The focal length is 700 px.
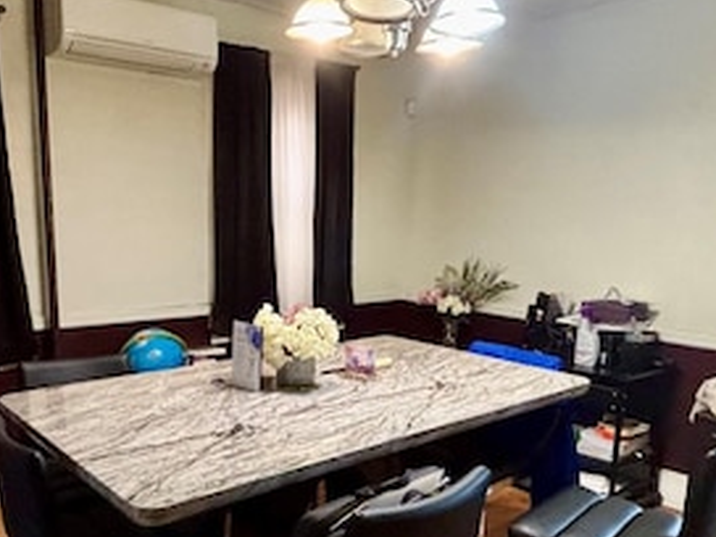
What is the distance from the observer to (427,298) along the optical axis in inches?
169

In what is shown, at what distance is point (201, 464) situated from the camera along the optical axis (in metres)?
1.50

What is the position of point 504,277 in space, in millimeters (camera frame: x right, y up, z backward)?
(845, -75, -4182)

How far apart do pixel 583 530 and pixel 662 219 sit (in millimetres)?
2067

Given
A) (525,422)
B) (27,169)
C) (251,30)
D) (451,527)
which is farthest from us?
(251,30)

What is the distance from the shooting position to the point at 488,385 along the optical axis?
2.25 metres

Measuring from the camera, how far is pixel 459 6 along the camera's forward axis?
200 cm

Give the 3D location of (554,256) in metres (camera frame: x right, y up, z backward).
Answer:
(1.06, 0.04, -3.94)

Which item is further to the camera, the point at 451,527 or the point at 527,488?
the point at 527,488

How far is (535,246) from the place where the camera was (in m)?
4.03

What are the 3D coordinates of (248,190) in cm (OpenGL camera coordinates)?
(-60, 40, -380)

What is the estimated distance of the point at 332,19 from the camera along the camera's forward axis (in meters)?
2.00

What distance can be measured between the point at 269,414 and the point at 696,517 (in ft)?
3.48

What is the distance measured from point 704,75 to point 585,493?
2.20 metres

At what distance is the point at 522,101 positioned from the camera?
4.08m

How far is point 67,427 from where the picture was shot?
173 centimetres

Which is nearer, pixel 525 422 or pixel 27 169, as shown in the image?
pixel 525 422

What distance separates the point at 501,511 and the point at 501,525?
18cm

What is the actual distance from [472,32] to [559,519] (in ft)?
4.53

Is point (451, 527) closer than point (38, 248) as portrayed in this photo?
Yes

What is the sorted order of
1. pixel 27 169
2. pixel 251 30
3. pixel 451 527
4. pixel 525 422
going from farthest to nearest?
pixel 251 30 > pixel 27 169 > pixel 525 422 > pixel 451 527

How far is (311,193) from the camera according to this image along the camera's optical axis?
411cm

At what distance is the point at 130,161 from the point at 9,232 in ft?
2.27
